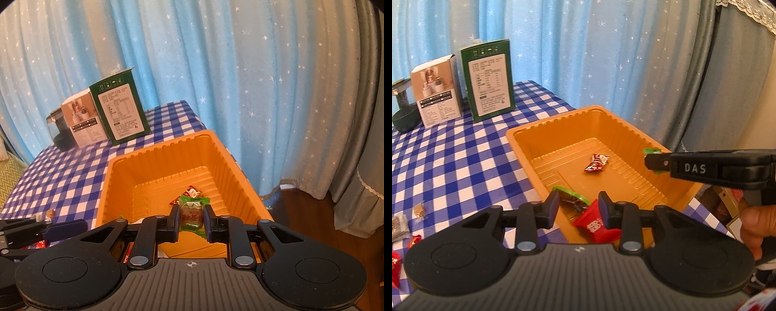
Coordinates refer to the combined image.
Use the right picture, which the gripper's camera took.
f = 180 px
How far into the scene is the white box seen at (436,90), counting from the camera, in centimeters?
It's about 34.9 cm away.
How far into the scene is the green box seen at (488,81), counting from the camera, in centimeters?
It's about 37.1 cm away.
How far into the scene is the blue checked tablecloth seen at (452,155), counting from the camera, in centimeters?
It's about 31.2 cm away.
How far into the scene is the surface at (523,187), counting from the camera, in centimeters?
It's about 28.2 cm away.
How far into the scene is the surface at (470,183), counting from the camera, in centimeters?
It's about 27.1 cm away.
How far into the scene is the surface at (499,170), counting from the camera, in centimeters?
It's about 30.3 cm away.
